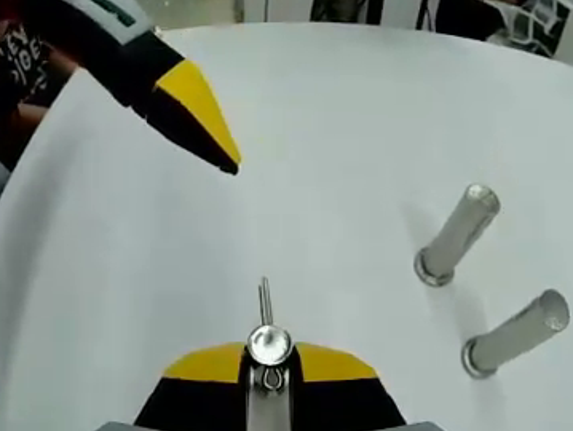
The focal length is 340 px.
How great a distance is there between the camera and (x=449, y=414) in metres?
0.137

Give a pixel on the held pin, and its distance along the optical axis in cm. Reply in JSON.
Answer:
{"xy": [268, 345], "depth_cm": 10.5}

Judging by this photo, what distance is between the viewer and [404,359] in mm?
156

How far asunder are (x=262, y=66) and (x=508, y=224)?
275mm

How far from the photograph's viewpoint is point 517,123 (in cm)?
30.3

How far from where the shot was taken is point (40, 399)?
0.122 metres

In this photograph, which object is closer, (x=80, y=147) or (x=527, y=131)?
(x=80, y=147)

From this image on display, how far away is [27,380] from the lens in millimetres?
127

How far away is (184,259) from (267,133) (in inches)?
4.84

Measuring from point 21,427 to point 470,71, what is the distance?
547 millimetres

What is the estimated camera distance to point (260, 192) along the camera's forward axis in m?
0.220

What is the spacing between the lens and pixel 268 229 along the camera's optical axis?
20.2cm

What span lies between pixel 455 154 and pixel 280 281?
0.614 ft

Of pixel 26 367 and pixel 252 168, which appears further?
pixel 252 168

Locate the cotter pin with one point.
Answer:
(265,297)

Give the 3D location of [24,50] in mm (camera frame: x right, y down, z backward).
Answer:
(-559, -355, -506)

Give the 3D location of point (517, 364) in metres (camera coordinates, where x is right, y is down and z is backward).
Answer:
(0.137, 0.088, -0.150)

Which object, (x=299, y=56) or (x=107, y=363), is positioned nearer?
(x=107, y=363)

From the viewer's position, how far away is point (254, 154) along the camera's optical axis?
0.794 ft
